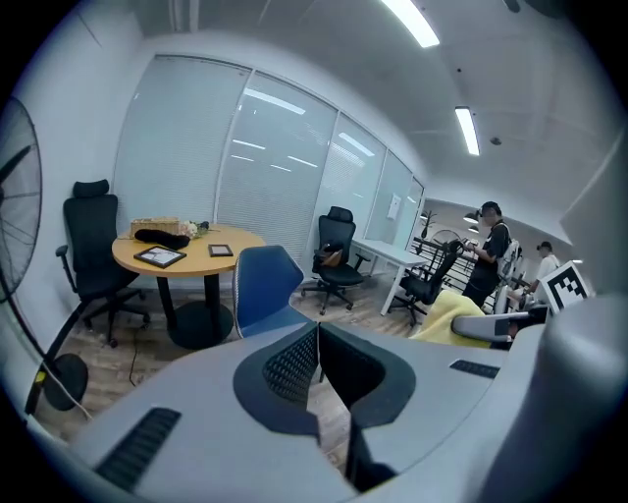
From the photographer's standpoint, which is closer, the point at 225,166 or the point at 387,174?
the point at 225,166

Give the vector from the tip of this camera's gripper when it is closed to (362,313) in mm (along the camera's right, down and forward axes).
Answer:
(563, 705, 1548)

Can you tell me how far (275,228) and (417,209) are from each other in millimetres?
3641

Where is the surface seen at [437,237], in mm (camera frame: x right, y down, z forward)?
(2980, -334, 3015)

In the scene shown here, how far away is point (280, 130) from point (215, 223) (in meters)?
1.122

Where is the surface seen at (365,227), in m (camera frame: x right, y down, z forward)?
(0.843, -0.394, 2.388)

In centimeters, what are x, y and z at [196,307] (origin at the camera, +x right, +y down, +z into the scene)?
(-107.0, 51.7, 108.4)

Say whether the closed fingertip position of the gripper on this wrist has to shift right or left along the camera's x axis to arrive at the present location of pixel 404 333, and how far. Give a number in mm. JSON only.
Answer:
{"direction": "right", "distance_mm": 1011}

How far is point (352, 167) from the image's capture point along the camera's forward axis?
1840 mm

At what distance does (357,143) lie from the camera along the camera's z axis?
1.744 metres

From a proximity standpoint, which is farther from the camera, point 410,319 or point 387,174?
point 387,174

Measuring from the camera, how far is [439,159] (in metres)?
2.874

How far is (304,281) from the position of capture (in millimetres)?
2078

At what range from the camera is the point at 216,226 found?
3.795 ft

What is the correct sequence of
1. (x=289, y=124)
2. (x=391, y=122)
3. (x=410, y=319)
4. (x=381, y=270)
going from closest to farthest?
(x=289, y=124) < (x=410, y=319) < (x=391, y=122) < (x=381, y=270)

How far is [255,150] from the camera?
3.919 feet

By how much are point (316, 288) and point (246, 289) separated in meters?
1.294

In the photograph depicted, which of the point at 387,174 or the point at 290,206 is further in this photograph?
the point at 387,174

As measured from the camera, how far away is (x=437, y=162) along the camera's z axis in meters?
2.934

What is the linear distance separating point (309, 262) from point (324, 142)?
1.524 meters

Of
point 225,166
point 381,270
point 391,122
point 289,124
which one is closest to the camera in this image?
point 225,166

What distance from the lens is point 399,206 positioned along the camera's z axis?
2.778 meters

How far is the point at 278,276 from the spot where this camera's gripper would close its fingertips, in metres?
0.709

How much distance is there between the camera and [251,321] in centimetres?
67.8

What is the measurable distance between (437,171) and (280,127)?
13.268 feet

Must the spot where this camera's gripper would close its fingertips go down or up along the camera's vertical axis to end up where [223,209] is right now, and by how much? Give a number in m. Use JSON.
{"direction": "up", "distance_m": 0.442}

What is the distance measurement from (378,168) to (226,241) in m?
2.370
